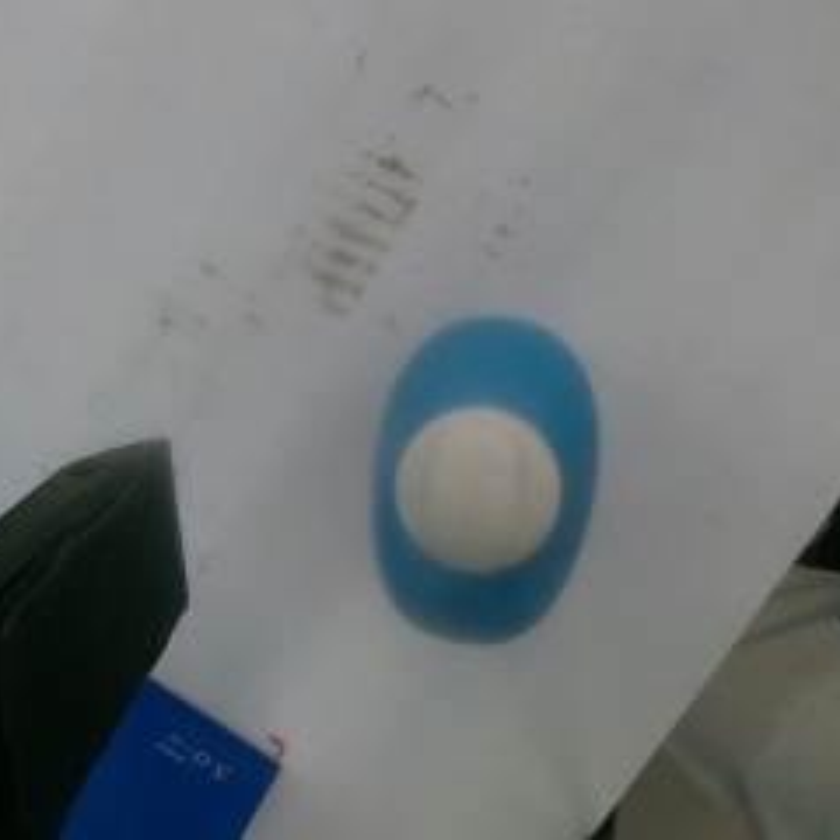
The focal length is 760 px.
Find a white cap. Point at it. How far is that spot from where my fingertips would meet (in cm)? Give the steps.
Where the fingertips would meet: pixel (503, 471), depth ≈ 11.4 cm
White cap: pixel (477, 488), depth ≈ 14.3 cm
Ahead = object depth - fingertip depth = 14.3 - 11.4 = 2.9 cm
Right of the fingertips ≈ -0.2 cm
Down from the fingertips ≈ 0.5 cm
Distance = sqrt(ahead^2 + right^2 + down^2) = sqrt(2.9^2 + (-0.2)^2 + 0.5^2) = 2.9 cm
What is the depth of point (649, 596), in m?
0.337
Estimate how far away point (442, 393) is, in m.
0.161
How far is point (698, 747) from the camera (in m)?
0.481
